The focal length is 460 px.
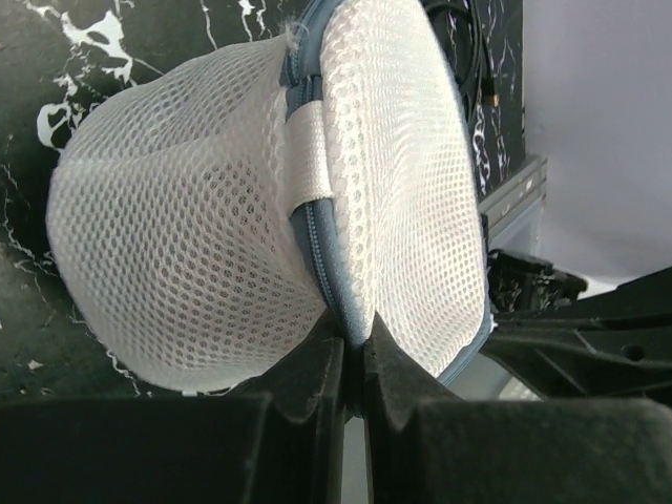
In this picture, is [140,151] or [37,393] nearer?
[140,151]

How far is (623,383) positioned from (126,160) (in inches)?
9.80

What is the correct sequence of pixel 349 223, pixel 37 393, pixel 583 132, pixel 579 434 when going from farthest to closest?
pixel 583 132 > pixel 37 393 > pixel 349 223 > pixel 579 434

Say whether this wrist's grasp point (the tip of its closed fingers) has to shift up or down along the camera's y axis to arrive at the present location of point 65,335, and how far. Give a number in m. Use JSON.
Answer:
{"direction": "down", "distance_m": 0.026}

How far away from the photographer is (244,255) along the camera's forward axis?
140 mm

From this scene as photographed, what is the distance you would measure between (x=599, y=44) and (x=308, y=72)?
0.59 meters

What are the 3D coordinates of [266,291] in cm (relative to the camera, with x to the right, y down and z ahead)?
(-2.1, 1.2, 14.1)

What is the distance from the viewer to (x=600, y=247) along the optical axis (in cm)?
66.9

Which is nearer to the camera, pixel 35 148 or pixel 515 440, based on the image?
pixel 515 440

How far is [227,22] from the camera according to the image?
27.9 centimetres

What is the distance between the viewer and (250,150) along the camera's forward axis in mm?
129

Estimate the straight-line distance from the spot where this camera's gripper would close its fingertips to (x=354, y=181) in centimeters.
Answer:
5.4

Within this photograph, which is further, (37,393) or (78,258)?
(37,393)

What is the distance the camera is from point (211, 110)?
0.15m

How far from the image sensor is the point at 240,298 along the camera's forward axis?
0.15 m

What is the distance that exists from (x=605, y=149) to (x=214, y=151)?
0.62 meters

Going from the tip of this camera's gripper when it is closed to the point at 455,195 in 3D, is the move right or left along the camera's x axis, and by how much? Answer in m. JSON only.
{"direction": "right", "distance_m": 0.045}

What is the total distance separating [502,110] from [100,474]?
602 millimetres

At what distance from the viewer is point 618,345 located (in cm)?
21.1

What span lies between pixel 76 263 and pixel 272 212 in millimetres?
92

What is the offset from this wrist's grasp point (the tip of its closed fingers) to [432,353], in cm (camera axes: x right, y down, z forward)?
(3.1, 1.9, 2.2)

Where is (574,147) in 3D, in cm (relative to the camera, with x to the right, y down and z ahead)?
(34.2, -14.9, 62.9)

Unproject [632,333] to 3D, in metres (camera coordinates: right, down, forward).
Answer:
(0.145, 0.040, 0.212)

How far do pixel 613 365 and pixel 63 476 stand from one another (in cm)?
25.0

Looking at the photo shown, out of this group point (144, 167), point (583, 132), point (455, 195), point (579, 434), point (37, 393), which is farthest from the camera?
point (583, 132)

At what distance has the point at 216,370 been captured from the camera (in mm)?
168

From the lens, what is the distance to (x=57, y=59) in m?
0.22
